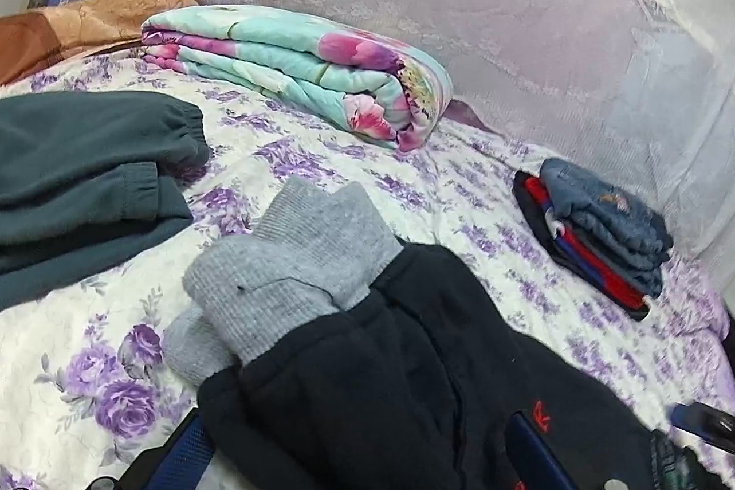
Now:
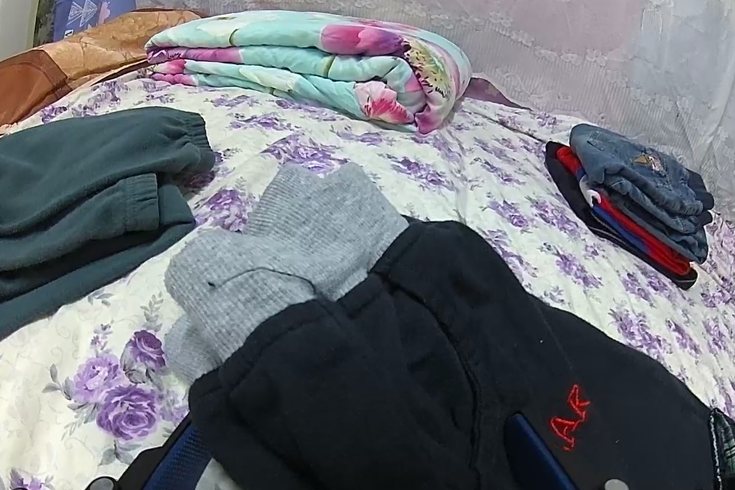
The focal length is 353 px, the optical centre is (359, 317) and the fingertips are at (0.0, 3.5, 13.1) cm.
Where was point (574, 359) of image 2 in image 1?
[536, 378]
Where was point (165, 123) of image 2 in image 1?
[167, 111]
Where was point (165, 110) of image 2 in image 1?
[164, 97]
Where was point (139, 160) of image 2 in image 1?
[140, 146]
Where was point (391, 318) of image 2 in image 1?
[393, 333]
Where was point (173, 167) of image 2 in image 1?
[172, 158]
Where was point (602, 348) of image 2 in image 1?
[559, 370]
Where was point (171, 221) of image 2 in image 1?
[167, 214]
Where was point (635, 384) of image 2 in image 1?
[588, 404]
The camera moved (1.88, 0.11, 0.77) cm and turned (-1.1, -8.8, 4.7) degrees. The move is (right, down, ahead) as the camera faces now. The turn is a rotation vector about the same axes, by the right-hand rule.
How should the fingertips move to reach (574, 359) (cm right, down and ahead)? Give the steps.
In image 1: (536, 378)
Lens distortion: too large to triangulate
Estimated depth ≈ 13.8 cm
Right of the camera ≈ 9.8 cm
Down from the camera ≈ 1.9 cm
From the fingertips = (right, down, depth) − fingertips = (9.8, 1.9, 13.8) − (0.0, 3.5, 13.1) = (9.8, -1.6, 0.7) cm
Between the fingers? no
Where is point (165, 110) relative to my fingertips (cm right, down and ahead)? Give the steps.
In image 1: (164, 97)
Lens distortion: too large to triangulate
Estimated depth ≈ 17.2 cm
Right of the camera ≈ -12.4 cm
Down from the camera ≈ -13.2 cm
From the fingertips = (right, down, depth) − fingertips = (-12.4, -13.2, 17.2) − (0.0, 3.5, 13.1) = (-12.4, -16.7, 4.1) cm
Between the fingers? no
